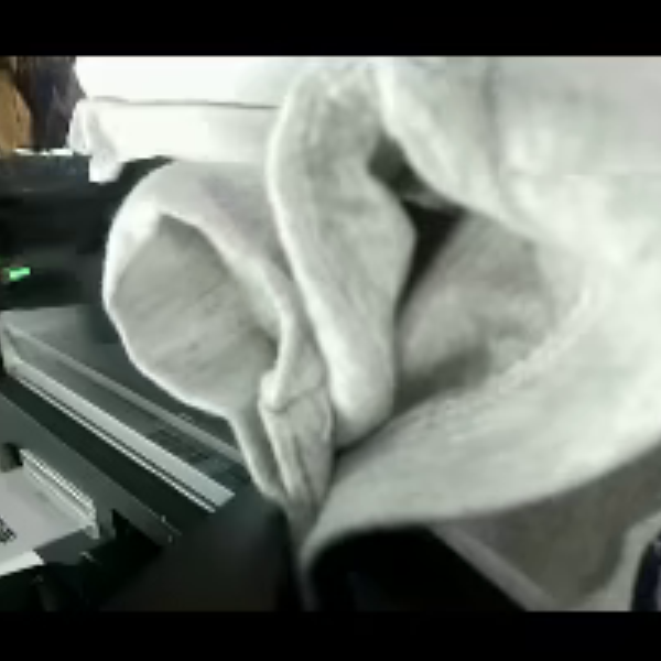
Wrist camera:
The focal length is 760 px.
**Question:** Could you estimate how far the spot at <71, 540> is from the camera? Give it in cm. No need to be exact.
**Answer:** Around 83 centimetres

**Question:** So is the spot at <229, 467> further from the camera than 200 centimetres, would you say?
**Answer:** No

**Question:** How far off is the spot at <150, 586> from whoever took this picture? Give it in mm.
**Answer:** Around 100 millimetres

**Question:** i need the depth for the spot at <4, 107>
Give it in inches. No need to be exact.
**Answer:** Around 31 inches

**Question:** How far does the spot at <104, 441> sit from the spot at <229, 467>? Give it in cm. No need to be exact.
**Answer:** Around 25 centimetres

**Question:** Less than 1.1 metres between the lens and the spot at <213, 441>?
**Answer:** Yes

